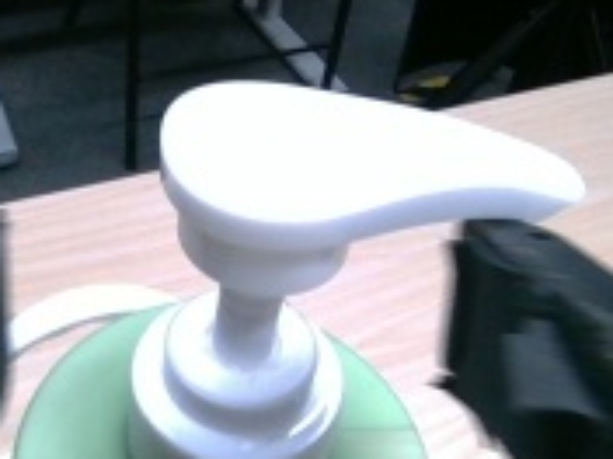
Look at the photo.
> Do you think the point at column 231, row 439 or the point at column 252, row 5 is closer to the camera?
the point at column 231, row 439
> I need to know which is nearer the camera, the point at column 95, row 210 or the point at column 64, row 74.
the point at column 95, row 210
> Give me the range from the camera to the point at column 329, row 429.
10.4 centimeters
